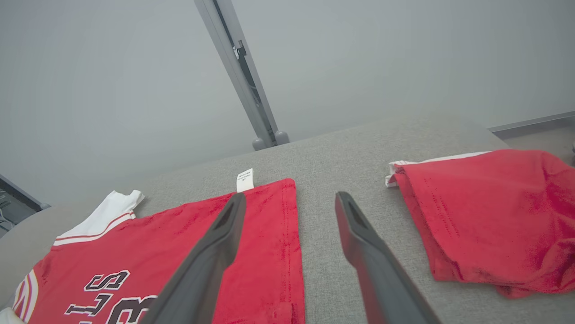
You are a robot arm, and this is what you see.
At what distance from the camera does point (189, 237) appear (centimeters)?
It's 28.0 centimeters away.

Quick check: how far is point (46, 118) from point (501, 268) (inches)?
Just about 42.0 inches.

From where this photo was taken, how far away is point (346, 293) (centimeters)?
Somewhere near 18.9 centimeters.

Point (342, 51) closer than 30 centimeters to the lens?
no

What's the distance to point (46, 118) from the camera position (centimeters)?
Close to 66.1 centimeters.

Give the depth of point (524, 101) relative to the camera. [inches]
23.7 inches or so.

